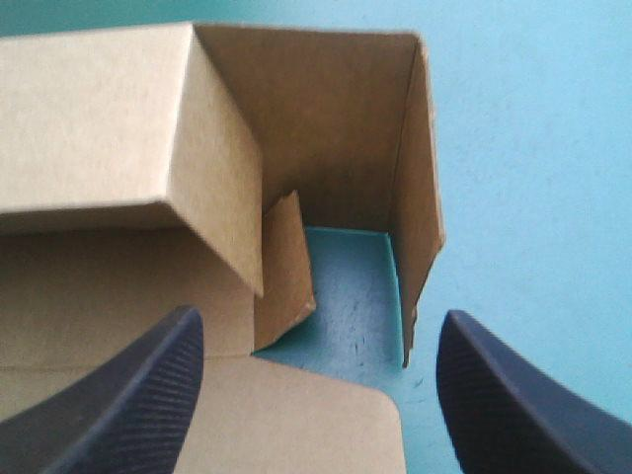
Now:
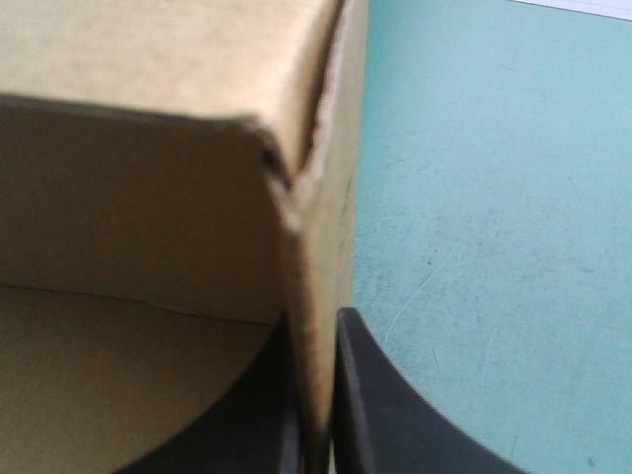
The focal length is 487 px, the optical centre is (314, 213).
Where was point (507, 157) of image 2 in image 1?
[325, 18]
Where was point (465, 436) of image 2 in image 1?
on the gripper
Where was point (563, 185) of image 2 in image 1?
[363, 28]
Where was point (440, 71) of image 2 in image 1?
out of view
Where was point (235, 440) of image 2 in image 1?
on the gripper
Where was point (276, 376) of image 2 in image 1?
on the gripper
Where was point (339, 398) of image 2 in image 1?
on the gripper
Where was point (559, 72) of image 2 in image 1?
out of view
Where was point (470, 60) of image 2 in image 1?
out of view
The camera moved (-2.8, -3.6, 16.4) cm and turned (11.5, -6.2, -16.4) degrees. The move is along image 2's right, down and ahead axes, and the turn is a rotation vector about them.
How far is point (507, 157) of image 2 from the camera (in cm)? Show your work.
Match in image 1: (325, 18)
Lens distortion: small
With the camera's turn undone = (325, 18) rotated by (-11.5, 6.2, 16.4) degrees = (414, 139)
Parallax in x = 414 - 507 = -93 px
Pixels from centre = 414 - 314 = 100 px
Depth = (focal length * move right - pixels from centre * move ahead) / parallax = (487 * (-2.8) - 100 * 16.4) / (-93) = (-1363.6 - 1640) / (-93) = -3003.6 / (-93) = 32.3 cm
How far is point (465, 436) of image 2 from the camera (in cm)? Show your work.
Match in image 1: it moves with the camera, so can't triangulate
Estimated depth ~ 6.9 cm
